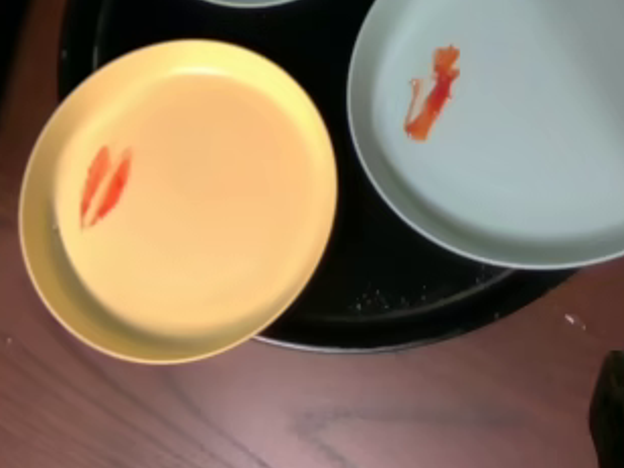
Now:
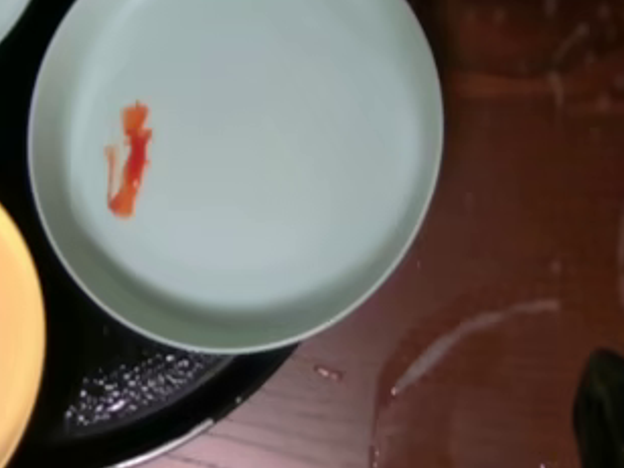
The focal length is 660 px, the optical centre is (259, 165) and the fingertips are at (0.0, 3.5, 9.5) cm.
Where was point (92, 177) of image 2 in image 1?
[395, 101]
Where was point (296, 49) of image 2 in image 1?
[619, 22]
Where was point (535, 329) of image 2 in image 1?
out of view
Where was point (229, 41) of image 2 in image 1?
[553, 6]
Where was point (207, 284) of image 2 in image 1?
[480, 210]
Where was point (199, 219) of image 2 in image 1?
[486, 155]
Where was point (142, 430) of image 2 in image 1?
[390, 328]
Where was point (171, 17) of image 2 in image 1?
out of view
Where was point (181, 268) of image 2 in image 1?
[459, 191]
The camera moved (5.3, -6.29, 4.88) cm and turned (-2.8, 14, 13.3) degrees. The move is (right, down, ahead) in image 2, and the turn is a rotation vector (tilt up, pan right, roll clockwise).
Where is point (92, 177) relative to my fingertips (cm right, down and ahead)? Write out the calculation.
Match in image 1: (395, 101)
Lens distortion: small
Corrected for the turn = (395, 101) rotated by (2.8, -14, -13.3) degrees = (212, 59)
Disparity in x = 212 - 92 = 120 px
Pixels from centre = 212 - 259 = -47 px
Depth = (focal length · move right - pixels from centre · move ahead) / disparity = (660 · 5.3 - (-47) · 4.88) / 120 = (3498 - (-229.36)) / 120 = 3727.36 / 120 = 31.1 cm
Right of the camera = (x - centre x) · depth / focal length = (92 - 259) · 31.1 / 660 = -7.9 cm
Down from the camera = (y - centre y) · depth / focal length = (177 - 165) · 31.1 / 660 = 0.6 cm
From the fingertips = (right, down, depth) - fingertips = (-7.9, 0.6, 31.1) - (0.0, 3.5, 9.5) = (-7.9, -2.9, 21.6) cm
Is that point where the fingertips would close? no
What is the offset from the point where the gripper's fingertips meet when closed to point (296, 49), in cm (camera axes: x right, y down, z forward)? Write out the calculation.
Match in image 1: (619, 22)
Lens distortion: small
Corrected for the turn = (619, 22) rotated by (2.8, -14, -13.3) degrees = (394, -54)
Disparity in y = -54 - 49 = -103 px
Pixels from centre = -54 - 165 = -219 px
Depth = (focal length · move down - pixels from centre · move ahead) / disparity = (660 · (-6.29) - (-219) · 4.88) / (-103) = (-4151.4 - (-1068.72)) / (-103) = -3082.68 / (-103) = 29.9 cm
Right of the camera = (x - centre x) · depth / focal length = (296 - 259) · 29.9 / 660 = 1.7 cm
Down from the camera = (y - centre y) · depth / focal length = (49 - 165) · 29.9 / 660 = -5.3 cm
From the fingertips = (right, down, depth) - fingertips = (1.7, -5.3, 29.9) - (0.0, 3.5, 9.5) = (1.7, -8.8, 20.4) cm
Is that point where the fingertips would close? no
